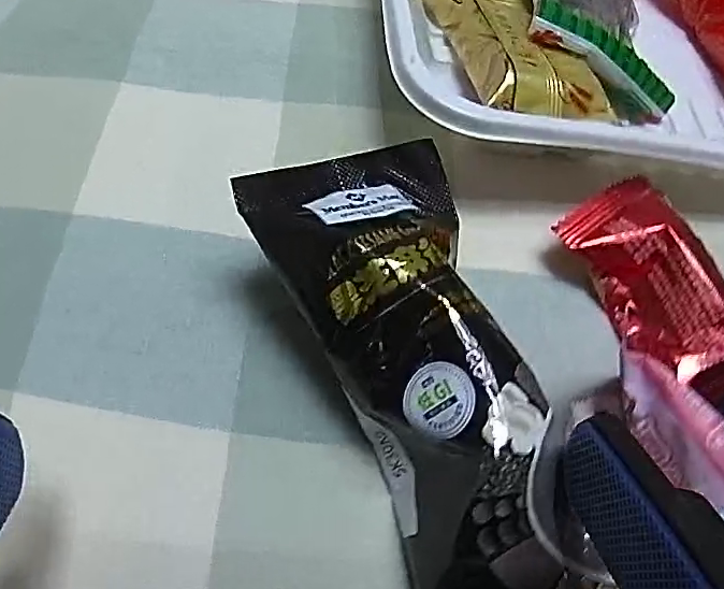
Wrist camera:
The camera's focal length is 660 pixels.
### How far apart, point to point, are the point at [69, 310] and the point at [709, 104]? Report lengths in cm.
26.0cm

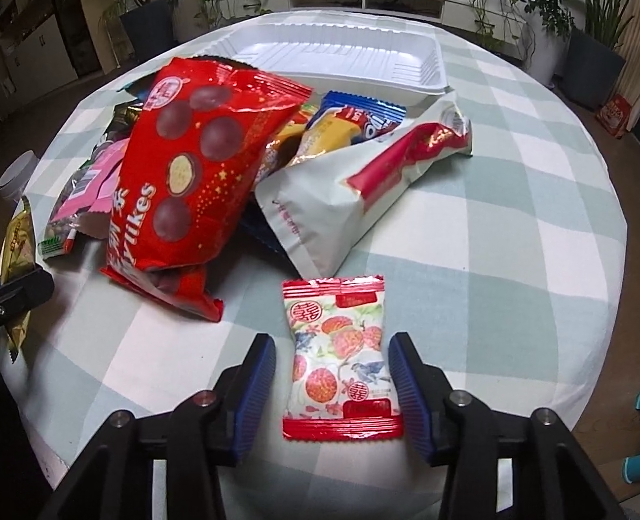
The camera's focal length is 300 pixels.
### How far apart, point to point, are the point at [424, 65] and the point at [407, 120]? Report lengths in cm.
12.8cm

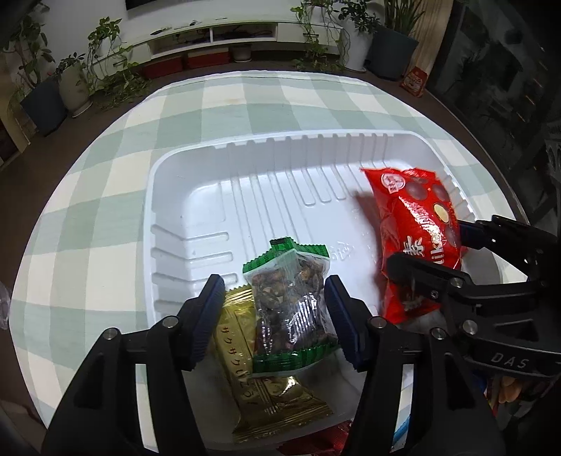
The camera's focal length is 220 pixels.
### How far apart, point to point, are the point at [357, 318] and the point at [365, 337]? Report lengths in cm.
1.0cm

